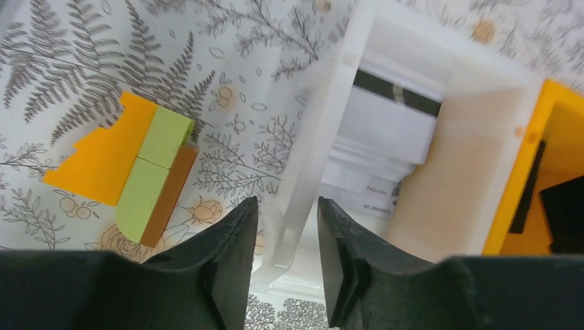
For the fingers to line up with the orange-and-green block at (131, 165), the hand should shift 8.9 centimeters left.
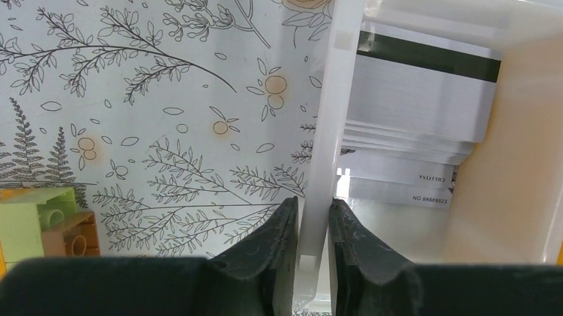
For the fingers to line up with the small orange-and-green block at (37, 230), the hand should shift 14.3 centimeters left.
